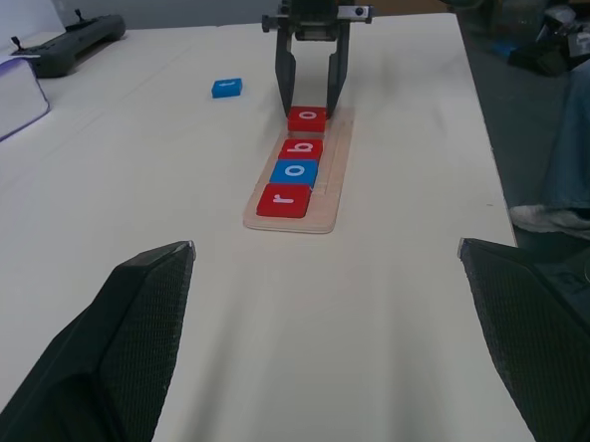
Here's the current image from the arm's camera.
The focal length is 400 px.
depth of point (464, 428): 0.153 m
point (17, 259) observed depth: 0.264 m
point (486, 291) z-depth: 0.087 m
